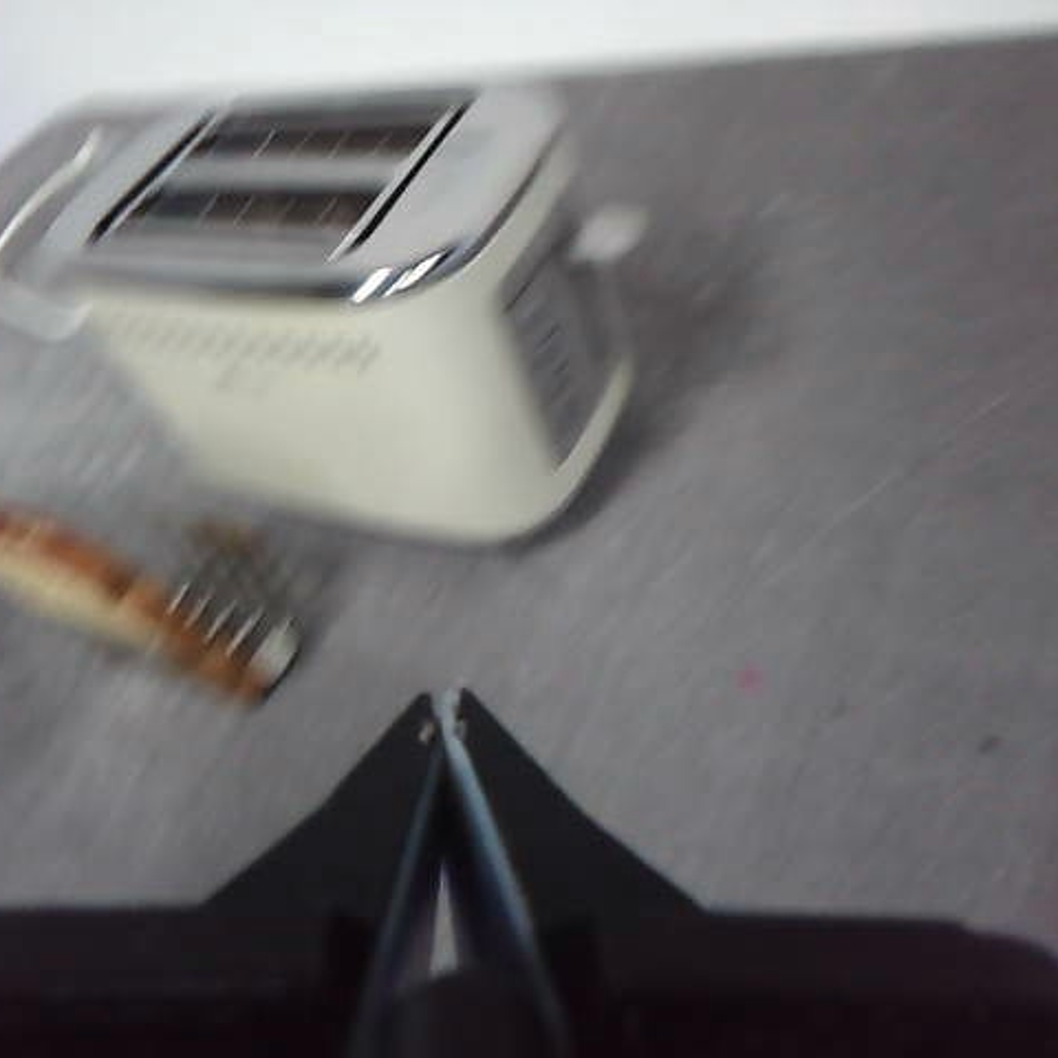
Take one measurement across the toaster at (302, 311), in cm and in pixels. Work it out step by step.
Actual size ≈ 20.8 cm
Endpoints: (298, 97), (306, 511)
Size in pixels = √((306 − 298)² + (511 − 97)²) = 414 px
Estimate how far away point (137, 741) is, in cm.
49.7
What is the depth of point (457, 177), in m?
0.395
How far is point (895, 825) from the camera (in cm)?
36.2
